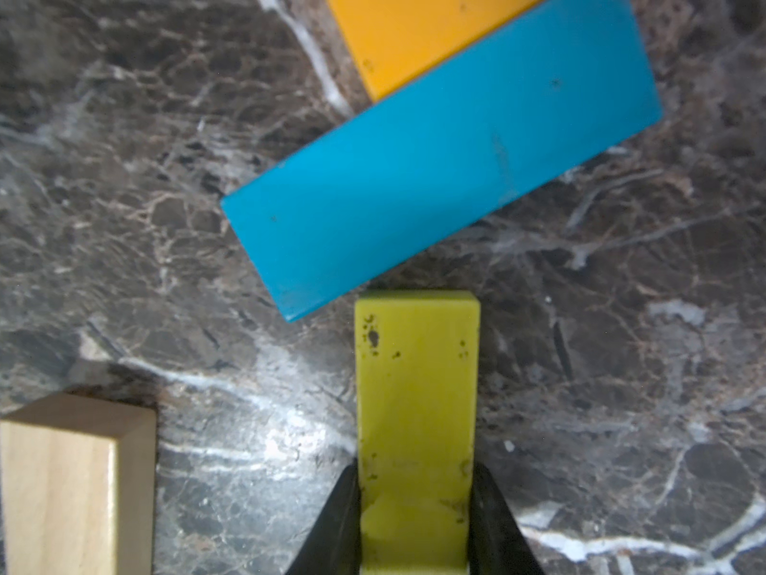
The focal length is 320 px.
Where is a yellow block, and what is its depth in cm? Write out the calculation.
Pixel: (416, 330)
Edge pixels: (358, 432), (474, 432)
Size in the image = 474 - 358 = 116 px
True size ≈ 2.7 cm
Distance from the camera = focal length × true size / size in the image = 320 × 2.7 / 116 = 7.4 cm
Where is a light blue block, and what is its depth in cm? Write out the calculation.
Pixel: (546, 92)
Edge pixels: (249, 255), (639, 40)
Size in the image = √((639 - 249)² + (255 - 40)²) = 445 px
True size ≈ 9.0 cm
Distance from the camera = focal length × true size / size in the image = 320 × 9.0 / 445 = 6.5 cm
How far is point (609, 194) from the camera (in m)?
0.08
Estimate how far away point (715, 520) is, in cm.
9.9
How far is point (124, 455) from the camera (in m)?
0.08
